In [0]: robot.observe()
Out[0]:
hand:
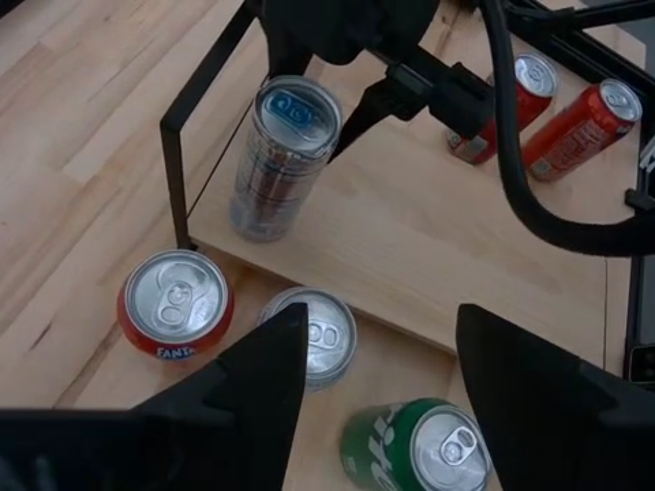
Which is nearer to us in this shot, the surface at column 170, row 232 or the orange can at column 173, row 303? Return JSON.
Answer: {"estimate": "orange can at column 173, row 303"}
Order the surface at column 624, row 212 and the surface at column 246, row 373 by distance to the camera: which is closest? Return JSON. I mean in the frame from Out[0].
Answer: {"estimate": "surface at column 246, row 373"}
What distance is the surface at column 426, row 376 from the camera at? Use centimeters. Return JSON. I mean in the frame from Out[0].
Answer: {"estimate_cm": 40.3}
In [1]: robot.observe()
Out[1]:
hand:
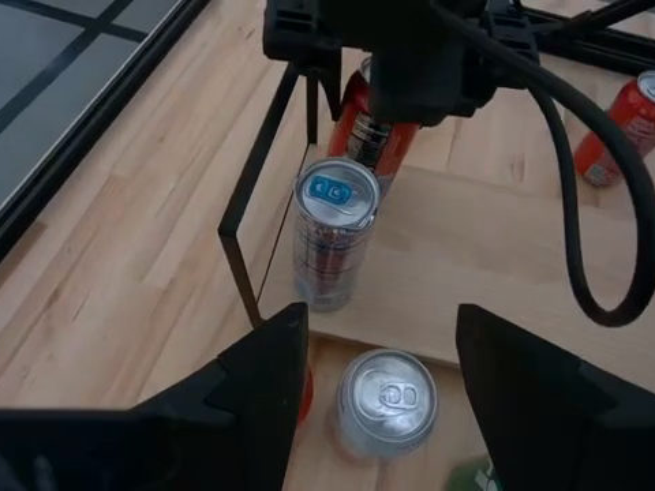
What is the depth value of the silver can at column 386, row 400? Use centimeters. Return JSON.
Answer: {"estimate_cm": 26.4}
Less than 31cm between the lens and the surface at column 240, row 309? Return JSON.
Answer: {"estimate": false}
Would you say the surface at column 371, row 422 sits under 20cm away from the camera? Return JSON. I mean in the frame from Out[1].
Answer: {"estimate": false}
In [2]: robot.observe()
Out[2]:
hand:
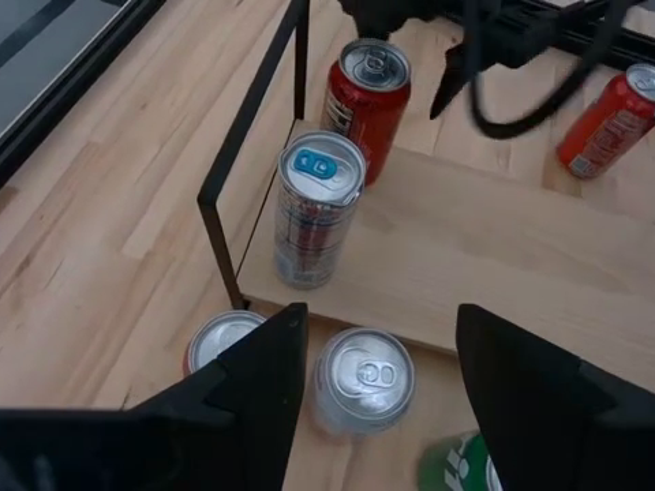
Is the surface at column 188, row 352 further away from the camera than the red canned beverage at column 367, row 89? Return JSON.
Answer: {"estimate": false}
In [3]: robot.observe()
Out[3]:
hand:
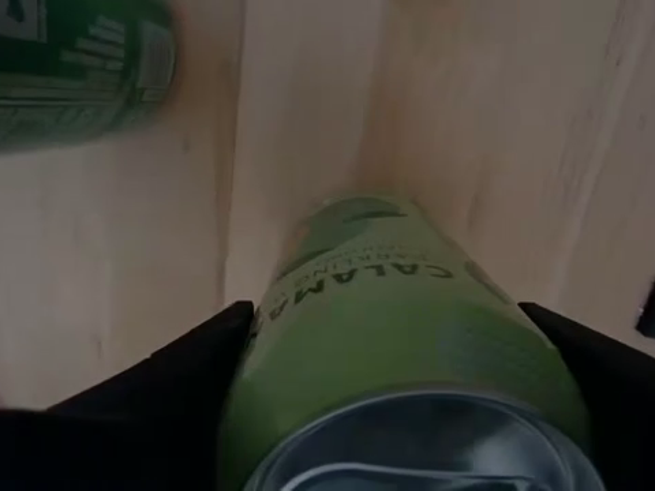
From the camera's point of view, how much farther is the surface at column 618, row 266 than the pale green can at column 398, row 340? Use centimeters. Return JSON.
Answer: {"estimate_cm": 11.3}
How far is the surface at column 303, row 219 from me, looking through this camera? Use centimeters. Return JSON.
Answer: {"estimate_cm": 17.2}
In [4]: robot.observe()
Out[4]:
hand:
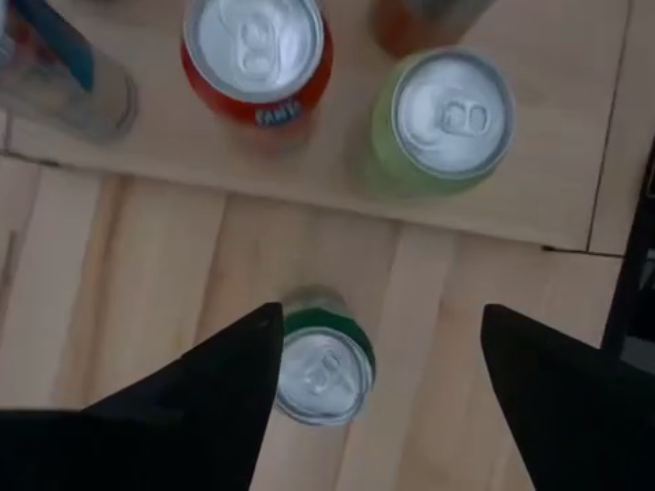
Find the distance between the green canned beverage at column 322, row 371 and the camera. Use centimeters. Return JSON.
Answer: {"estimate_cm": 22.6}
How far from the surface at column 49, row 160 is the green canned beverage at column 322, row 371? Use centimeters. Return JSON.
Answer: {"estimate_cm": 22.4}
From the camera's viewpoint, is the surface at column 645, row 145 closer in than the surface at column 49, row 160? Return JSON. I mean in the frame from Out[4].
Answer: {"estimate": false}
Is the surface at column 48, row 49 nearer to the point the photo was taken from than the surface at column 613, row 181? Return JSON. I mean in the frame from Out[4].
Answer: {"estimate": true}
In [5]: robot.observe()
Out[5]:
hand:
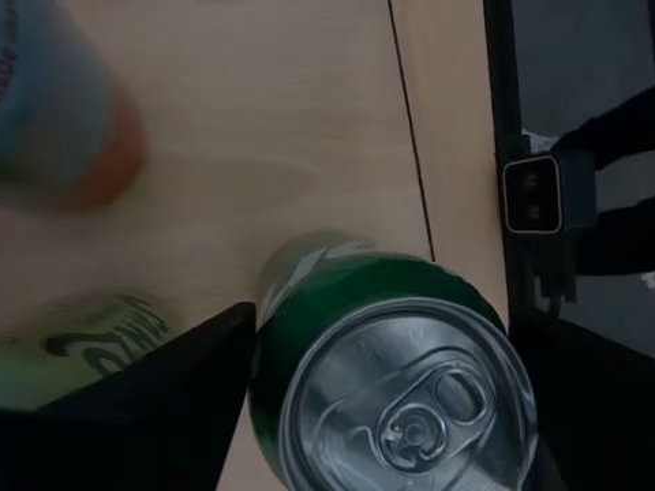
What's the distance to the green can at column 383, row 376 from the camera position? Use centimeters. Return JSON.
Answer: {"estimate_cm": 9.0}
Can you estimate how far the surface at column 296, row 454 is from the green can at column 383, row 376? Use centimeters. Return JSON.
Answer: {"estimate_cm": 2.4}
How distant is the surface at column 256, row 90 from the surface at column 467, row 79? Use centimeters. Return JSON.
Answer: {"estimate_cm": 13.6}
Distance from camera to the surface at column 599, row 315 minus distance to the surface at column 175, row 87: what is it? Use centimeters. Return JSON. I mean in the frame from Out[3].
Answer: {"estimate_cm": 2.5}
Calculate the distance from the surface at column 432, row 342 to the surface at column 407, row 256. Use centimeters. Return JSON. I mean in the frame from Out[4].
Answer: {"estimate_cm": 7.4}
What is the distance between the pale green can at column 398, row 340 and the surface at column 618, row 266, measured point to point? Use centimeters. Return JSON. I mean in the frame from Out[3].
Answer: {"estimate_cm": 15.8}
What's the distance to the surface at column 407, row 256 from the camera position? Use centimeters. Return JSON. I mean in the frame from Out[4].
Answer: {"estimate_cm": 35.2}
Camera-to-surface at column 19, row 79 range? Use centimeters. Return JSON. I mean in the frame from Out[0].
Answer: {"estimate_cm": 40.2}
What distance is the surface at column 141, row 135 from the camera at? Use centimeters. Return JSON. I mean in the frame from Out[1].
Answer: {"estimate_cm": 51.6}
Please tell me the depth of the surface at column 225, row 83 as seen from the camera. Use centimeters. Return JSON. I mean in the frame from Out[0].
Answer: {"estimate_cm": 46.6}
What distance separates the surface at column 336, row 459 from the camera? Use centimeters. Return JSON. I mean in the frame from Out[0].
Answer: {"estimate_cm": 35.4}
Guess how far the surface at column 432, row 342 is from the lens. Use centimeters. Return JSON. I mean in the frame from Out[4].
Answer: {"estimate_cm": 35.7}
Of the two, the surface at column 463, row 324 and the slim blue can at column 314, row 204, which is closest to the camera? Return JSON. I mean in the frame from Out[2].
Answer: {"estimate": "surface at column 463, row 324"}
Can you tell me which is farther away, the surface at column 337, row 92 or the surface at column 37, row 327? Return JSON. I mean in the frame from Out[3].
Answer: {"estimate": "surface at column 37, row 327"}
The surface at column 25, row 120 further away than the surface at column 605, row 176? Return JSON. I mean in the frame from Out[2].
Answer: {"estimate": false}
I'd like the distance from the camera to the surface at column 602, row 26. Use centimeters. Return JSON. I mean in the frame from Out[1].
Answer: {"estimate_cm": 60.1}
